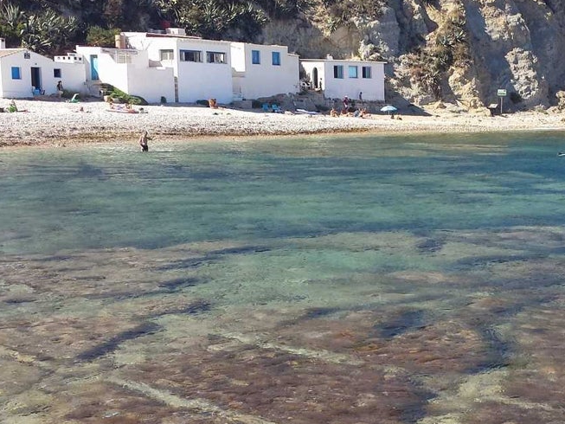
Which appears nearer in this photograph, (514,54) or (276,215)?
(276,215)

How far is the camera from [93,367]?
28.2 feet

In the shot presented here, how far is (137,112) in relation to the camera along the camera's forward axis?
44473mm

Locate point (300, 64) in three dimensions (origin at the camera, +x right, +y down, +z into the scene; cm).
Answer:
(120, -951, 5857)

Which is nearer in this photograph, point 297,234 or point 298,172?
point 297,234

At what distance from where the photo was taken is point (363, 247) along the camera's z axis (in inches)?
608

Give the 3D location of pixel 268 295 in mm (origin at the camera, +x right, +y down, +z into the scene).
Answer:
(-178, 1087, 11672)

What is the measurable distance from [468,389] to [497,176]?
22.1m

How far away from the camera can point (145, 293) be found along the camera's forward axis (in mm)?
11741

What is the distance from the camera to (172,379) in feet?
27.0

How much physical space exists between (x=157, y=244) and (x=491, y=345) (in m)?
7.76

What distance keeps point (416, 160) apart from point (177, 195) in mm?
13982

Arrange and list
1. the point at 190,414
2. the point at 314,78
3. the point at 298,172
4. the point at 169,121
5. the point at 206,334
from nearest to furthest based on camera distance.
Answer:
the point at 190,414, the point at 206,334, the point at 298,172, the point at 169,121, the point at 314,78

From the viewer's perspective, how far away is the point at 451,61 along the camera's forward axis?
206 ft

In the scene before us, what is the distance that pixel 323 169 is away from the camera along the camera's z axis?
30359mm

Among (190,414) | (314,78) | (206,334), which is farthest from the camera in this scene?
(314,78)

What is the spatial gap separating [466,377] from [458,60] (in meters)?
56.6

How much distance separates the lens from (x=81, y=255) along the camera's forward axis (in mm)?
14479

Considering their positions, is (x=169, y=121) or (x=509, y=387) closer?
(x=509, y=387)

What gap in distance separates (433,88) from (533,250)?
4774cm

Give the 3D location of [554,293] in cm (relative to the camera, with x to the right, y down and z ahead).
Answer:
(362, 109, 1171)

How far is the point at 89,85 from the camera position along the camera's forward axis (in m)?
49.7

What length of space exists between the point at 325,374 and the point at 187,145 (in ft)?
102
